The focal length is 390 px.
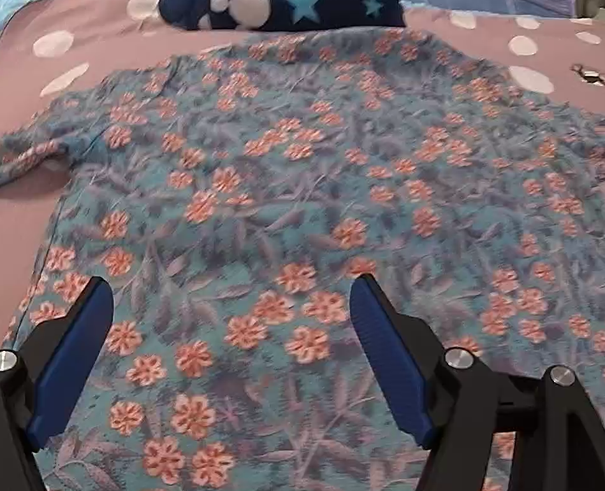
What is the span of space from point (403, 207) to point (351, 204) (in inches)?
1.36

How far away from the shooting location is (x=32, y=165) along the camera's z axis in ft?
0.78

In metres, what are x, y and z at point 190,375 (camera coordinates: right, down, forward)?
(-0.049, 0.062, 0.171)

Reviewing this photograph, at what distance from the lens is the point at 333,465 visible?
150mm

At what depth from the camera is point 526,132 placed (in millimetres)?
330

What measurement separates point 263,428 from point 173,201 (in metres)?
0.14

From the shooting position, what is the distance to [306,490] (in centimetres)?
14.1

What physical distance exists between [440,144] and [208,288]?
226 mm

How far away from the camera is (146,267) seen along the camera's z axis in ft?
0.67

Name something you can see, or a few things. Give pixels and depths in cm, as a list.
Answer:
- floral shirt (301,223): 22.1 cm

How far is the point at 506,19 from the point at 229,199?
0.94 m

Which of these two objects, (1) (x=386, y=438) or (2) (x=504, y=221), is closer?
(1) (x=386, y=438)

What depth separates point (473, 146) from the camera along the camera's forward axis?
31.3 centimetres

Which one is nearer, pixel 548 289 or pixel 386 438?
pixel 386 438

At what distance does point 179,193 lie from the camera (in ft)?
0.78

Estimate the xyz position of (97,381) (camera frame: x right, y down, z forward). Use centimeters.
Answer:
(-9.4, 7.0, 16.4)

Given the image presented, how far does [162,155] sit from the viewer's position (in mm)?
261

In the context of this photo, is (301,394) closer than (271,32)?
Yes
